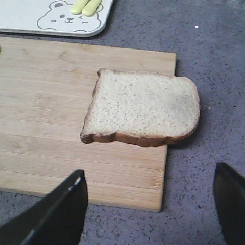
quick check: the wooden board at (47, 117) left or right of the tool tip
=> left
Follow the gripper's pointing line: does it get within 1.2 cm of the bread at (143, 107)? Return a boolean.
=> false
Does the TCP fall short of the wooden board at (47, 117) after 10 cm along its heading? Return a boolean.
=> true
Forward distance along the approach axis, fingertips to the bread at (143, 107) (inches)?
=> 7.8
